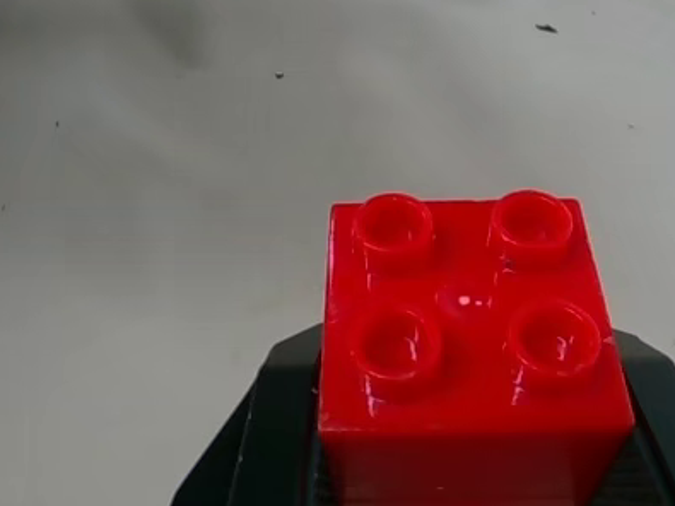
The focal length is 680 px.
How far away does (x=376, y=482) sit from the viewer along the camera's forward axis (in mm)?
74

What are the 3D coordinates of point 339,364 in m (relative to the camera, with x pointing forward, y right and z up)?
(0.070, 0.000, -0.012)

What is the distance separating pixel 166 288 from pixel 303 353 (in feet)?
0.20

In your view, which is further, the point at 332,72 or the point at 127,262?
the point at 332,72

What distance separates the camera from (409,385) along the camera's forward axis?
0.07 metres

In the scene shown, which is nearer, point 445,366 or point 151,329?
point 445,366

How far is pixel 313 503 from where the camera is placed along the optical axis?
6.1 cm

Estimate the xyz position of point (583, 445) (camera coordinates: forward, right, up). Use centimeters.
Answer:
(6.6, 2.5, -2.0)

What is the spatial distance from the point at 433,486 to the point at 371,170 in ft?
0.29

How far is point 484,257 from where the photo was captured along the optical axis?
77mm

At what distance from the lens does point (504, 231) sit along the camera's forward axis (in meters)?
0.07

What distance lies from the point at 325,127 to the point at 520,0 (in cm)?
7.6

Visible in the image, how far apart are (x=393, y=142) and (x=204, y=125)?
0.150 feet

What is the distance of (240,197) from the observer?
148 millimetres

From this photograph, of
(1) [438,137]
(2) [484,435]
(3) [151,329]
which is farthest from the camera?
(1) [438,137]

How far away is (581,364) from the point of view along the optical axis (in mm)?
65

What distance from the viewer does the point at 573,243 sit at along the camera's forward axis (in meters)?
0.08

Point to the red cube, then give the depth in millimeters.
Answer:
(470, 354), 69 millimeters
